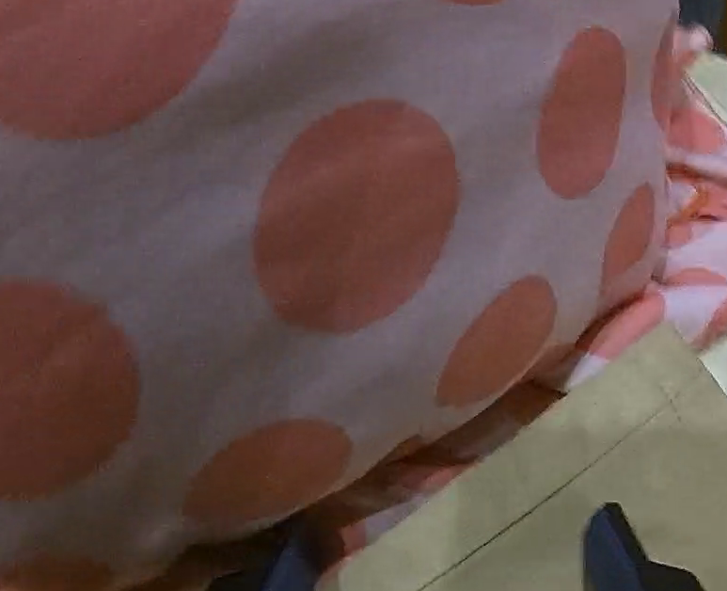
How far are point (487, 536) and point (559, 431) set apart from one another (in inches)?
1.16

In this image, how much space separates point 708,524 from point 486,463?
5.4cm

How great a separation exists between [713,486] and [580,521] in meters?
0.034

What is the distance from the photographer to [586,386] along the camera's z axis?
127 mm

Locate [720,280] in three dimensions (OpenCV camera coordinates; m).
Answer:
(0.103, -0.007, 0.146)

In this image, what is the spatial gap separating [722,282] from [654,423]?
0.182 feet

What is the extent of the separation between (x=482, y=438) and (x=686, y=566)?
5.7cm

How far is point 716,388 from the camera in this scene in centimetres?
12.4

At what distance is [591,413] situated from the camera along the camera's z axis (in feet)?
0.406

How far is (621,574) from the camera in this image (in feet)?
0.278

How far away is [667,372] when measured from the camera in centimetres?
12.7

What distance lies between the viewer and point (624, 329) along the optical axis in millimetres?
136

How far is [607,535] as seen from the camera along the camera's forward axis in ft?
0.316

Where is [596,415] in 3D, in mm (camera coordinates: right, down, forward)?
(53, 27, 123)

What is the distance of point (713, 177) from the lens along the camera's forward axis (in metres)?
0.168

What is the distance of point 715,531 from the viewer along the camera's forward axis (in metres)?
0.103

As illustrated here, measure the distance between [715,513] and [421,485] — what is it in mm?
69

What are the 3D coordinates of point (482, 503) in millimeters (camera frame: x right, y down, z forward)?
(24, 44, 114)
